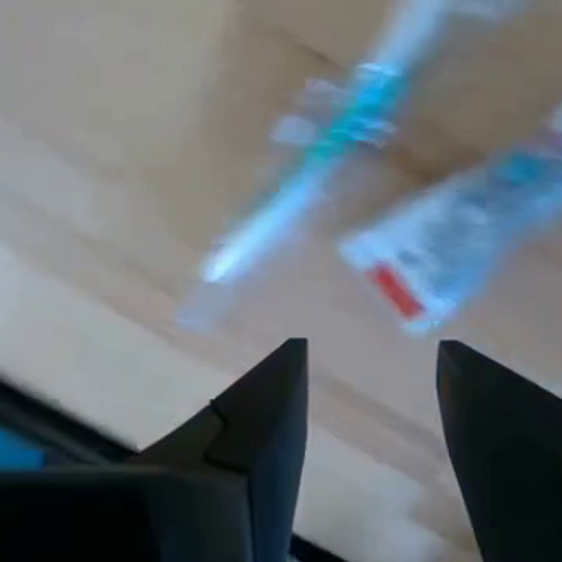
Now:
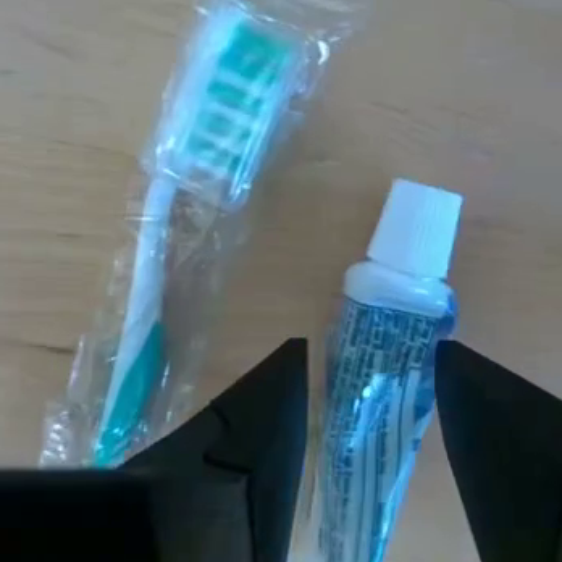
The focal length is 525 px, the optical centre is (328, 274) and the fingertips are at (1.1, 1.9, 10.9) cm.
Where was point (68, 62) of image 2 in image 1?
out of view
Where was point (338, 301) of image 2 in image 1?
[547, 115]
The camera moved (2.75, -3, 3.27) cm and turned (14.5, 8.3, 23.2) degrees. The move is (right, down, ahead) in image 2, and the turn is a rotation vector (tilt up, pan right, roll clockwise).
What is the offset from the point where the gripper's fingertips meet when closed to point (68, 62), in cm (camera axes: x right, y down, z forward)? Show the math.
Match in image 1: out of view, so can't triangulate
Depth by eye ≈ 10.5 cm
Right of the camera = (x - centre x) × depth / focal length = (68 - 328) × 10.5 / 525 = -5.2 cm
Down from the camera = (y - centre y) × depth / focal length = (62 - 274) × 10.5 / 525 = -4.2 cm
From the fingertips = (right, down, depth) - fingertips = (-5.2, -4.2, 10.5) - (1.1, 1.9, 10.9) = (-6.3, -6.1, -0.4) cm
Between the fingers? no
